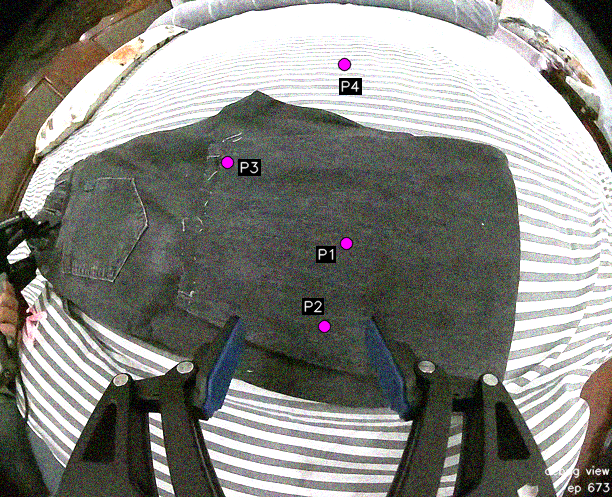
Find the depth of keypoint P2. 15.0 cm or so.
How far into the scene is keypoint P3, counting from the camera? Estimated at 19.1 cm.
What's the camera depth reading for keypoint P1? Its depth is about 16.2 cm.
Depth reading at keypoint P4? That's 22.9 cm.
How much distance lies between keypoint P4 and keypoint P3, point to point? They're about 21.2 cm apart.
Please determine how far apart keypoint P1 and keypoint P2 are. Roughly 5.9 cm in a straight line.
